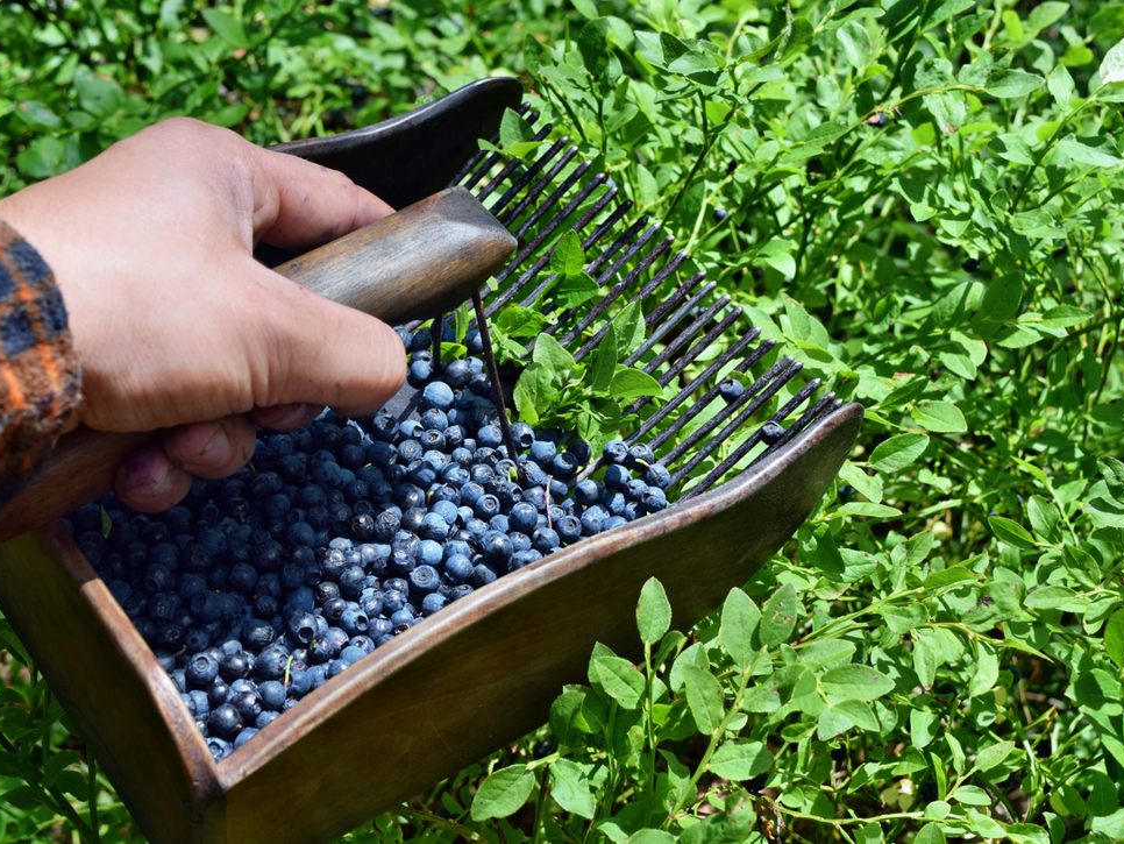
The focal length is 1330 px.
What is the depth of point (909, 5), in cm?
39.0
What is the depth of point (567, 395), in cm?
36.1
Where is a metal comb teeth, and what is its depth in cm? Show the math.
Position in the image: (666, 324)
Edge pixels: (489, 151), (773, 451)
Size in the image = √((773 − 489)² + (451 − 151)²) = 413 px
Real size ≈ 12.5 cm
Distance = focal length × real size / size in the image = 1330 × 12.5 / 413 = 40.3 cm
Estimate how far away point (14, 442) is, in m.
0.26
